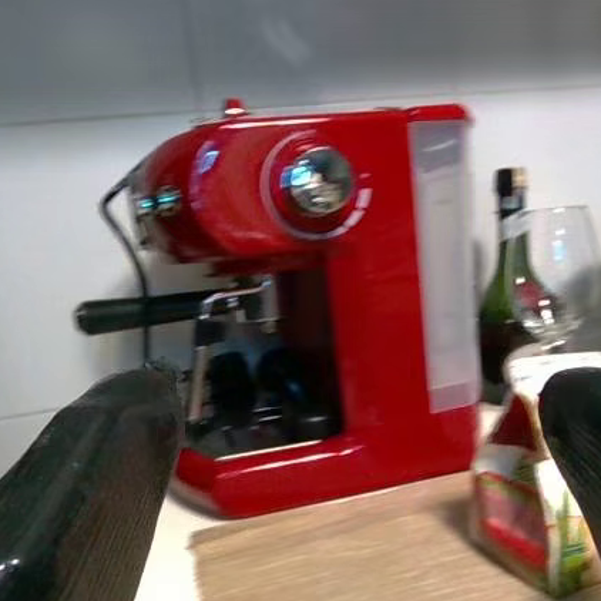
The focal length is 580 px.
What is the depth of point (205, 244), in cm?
39.3
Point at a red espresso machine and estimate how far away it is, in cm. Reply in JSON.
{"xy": [331, 218], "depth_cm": 39.7}
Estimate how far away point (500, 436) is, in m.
0.31
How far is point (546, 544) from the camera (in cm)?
28.5
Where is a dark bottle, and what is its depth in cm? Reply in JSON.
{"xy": [504, 333], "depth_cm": 56.9}
